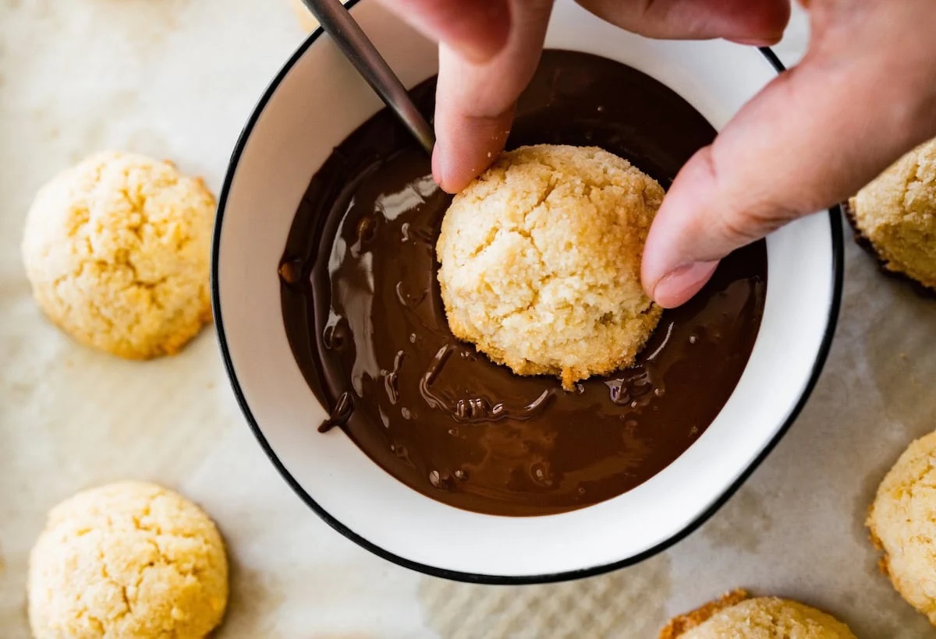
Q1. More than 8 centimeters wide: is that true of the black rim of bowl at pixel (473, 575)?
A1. Yes.

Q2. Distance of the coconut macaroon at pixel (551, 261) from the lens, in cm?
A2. 25.4

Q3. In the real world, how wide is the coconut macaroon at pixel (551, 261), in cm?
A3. 4.6

